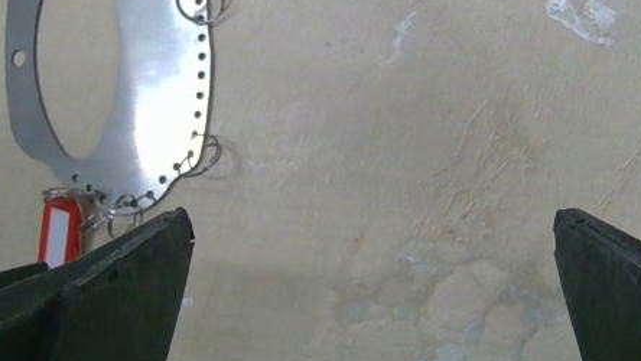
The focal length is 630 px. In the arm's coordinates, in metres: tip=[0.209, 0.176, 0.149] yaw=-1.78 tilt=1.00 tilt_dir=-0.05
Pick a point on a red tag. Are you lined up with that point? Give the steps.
Red tag: at (61, 208)
Going straight down, the gripper lands at: (444, 261)
Gap right in the picture ≈ -0.188 m
Gap up in the picture ≈ 0.025 m
Picture right, in the arm's axes = (cos(yaw), sin(yaw)) = (cos(-1.78), sin(-1.78)) = (-0.208, -0.978)
Picture up, in the arm's axes = (-sin(yaw), cos(yaw)) = (0.978, -0.208)
Move = gap right × picture right + gap up × picture up = -0.188 × (-0.208, -0.978) + 0.025 × (0.978, -0.208) = (0.064, 0.179) m
Goal = tip + move = (0.209, 0.176) + (0.064, 0.179) = (0.273, 0.355) m
Length of the move = √(0.064² + 0.179²) = 0.190 m
Lined up (within 0.02 m)? 0.190 ≥ 0.02, so no
